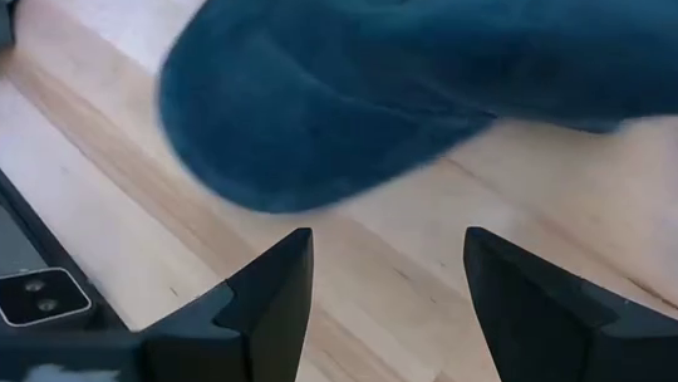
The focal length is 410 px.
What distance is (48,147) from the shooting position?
31.3 centimetres

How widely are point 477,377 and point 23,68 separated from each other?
400 millimetres

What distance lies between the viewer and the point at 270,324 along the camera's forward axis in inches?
2.79

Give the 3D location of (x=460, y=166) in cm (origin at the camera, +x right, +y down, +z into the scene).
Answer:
(5.1, -1.0, 16.7)

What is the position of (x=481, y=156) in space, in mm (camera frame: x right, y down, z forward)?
(58, -14, 164)

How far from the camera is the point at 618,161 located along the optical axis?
0.462 ft

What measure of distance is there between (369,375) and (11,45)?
392 millimetres

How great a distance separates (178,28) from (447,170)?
191mm

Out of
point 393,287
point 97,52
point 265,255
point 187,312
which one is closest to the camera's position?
point 187,312

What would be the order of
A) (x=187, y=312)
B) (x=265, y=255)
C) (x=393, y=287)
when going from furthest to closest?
(x=393, y=287), (x=265, y=255), (x=187, y=312)

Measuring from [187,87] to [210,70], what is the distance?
2.0 centimetres

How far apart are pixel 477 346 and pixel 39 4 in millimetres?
405

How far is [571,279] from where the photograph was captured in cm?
7.3

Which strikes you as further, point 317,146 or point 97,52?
point 97,52

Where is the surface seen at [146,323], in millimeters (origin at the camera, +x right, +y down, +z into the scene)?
(-114, 79, 249)

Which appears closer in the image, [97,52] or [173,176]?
[173,176]

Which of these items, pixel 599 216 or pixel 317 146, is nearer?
pixel 599 216

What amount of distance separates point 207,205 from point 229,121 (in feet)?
0.163

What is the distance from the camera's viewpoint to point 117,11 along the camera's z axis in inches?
11.25

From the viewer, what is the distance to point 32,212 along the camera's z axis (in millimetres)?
314

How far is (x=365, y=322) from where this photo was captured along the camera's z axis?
0.183m

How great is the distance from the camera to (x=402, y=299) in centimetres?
17.6

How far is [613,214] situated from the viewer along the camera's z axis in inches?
5.54
